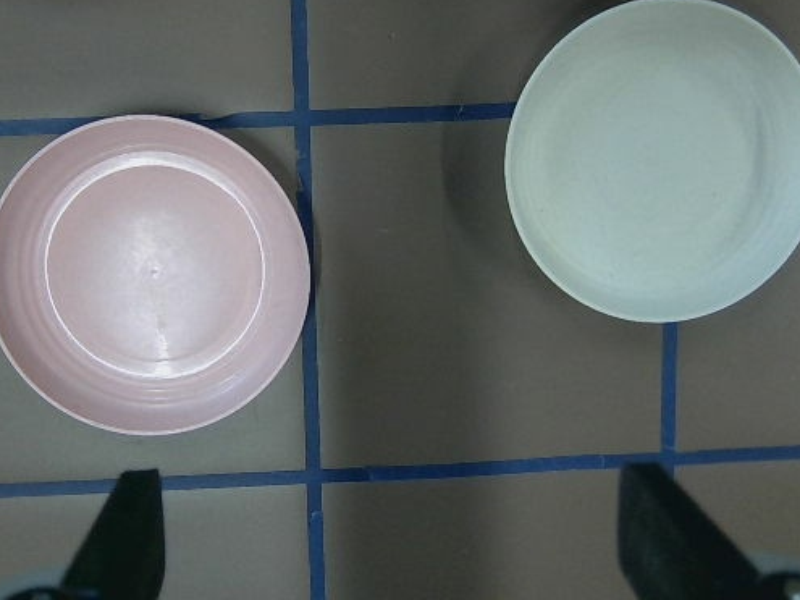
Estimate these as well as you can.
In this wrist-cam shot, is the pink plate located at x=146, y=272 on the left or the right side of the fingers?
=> It's left for the pink plate located at x=146, y=272.
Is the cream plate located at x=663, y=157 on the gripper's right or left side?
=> Confirmed: right.
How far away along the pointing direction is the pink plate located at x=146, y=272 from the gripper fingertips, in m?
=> That'd be 0.331 m.
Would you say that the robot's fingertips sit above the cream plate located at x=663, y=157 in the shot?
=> No.
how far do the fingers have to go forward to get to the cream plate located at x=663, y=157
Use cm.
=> Approximately 33.4 cm.
